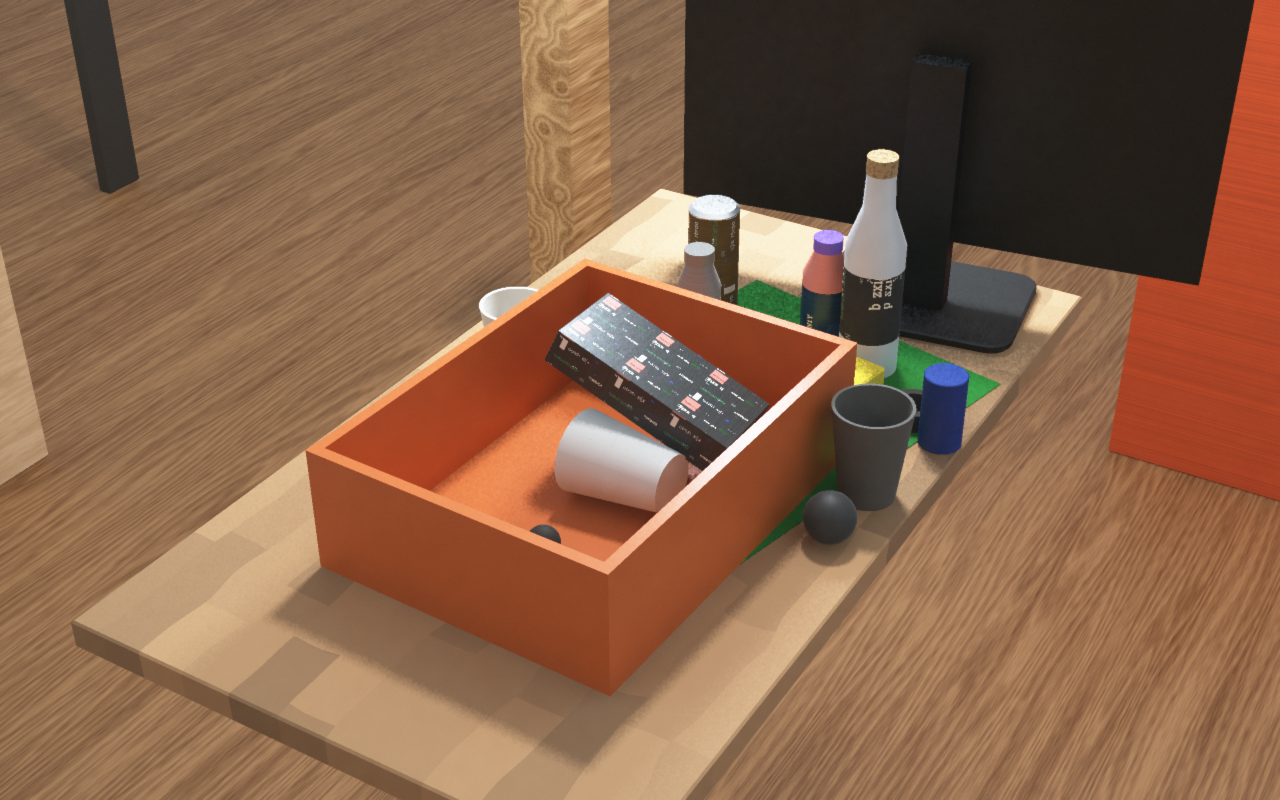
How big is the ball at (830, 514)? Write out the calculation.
Real span ~ 4.6 cm
Endpoints: (830, 490), (830, 544)
Span in pixels = 544 - 490 = 54 px
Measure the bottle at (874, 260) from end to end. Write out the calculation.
Real span ~ 21.4 cm
Endpoints: (867, 360), (883, 150)
Span in pixels = sqrt((883 - 867)**2 + (360 - 150)**2) = 211 px
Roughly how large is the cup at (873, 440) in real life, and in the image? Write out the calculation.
Real span ~ 11.3 cm
Endpoints: (873, 384), (873, 510)
Span in pixels = 510 - 384 = 126 px
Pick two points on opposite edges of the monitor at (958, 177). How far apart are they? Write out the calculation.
Real span ~ 56.0 cm
Endpoints: (684, 177), (1219, 177)
Span in pixels = 1219 - 684 = 535 px
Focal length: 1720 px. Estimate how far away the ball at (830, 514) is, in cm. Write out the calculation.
Depth = focal length * real span / span in pixels = 1720 * 4.6 / 54 = 146.5 cm
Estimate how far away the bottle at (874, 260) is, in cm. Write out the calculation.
Depth = focal length * real span / span in pixels = 1720 * 21.4 / 211 = 174.4 cm
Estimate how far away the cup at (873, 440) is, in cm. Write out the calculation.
Depth = focal length * real span / span in pixels = 1720 * 11.3 / 126 = 154.3 cm
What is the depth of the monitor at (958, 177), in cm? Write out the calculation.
Depth = focal length * real span / span in pixels = 1720 * 56.0 / 535 = 180.0 cm
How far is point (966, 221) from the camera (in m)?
1.786
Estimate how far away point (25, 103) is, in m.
4.645
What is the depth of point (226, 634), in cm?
139.8
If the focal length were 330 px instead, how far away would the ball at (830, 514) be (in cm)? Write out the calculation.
Depth = focal length * real span / span in pixels = 330 * 4.6 / 54 = 28.1 cm
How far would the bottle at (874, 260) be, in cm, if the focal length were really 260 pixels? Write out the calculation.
Depth = focal length * real span / span in pixels = 260 * 21.4 / 211 = 26.4 cm
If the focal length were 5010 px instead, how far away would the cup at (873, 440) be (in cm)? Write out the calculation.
Depth = focal length * real span / span in pixels = 5010 * 11.3 / 126 = 449.3 cm
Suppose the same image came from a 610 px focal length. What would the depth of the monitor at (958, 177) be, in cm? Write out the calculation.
Depth = focal length * real span / span in pixels = 610 * 56.0 / 535 = 63.9 cm
